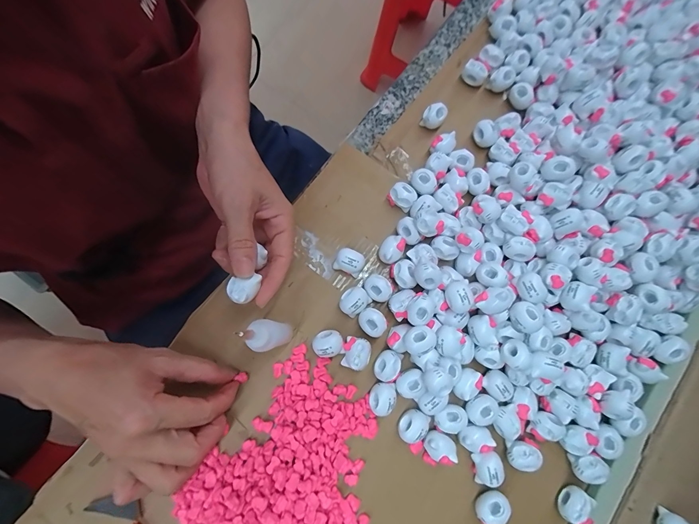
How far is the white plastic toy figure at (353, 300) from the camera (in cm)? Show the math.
Opposite edges: (341, 311), (365, 290)
True span ≈ 2.8 cm
Span in the image = √((365 - 341)² + (311 - 290)²) = 32 px
Focal length ≈ 310 px
Distance from the camera = focal length × true span / span in the image = 310 × 2.8 / 32 = 27.1 cm
